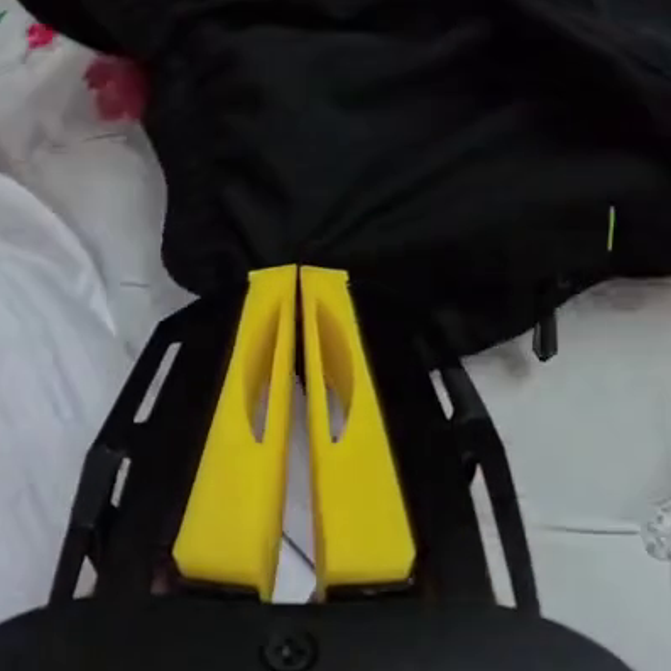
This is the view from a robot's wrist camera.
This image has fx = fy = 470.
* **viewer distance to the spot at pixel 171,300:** 30.4 centimetres
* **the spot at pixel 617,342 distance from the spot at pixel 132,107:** 37.2 centimetres
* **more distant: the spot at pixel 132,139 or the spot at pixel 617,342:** the spot at pixel 132,139
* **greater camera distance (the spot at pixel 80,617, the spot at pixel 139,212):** the spot at pixel 139,212
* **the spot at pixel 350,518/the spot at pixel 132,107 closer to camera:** the spot at pixel 350,518
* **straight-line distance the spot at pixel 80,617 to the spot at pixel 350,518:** 4.0 centimetres
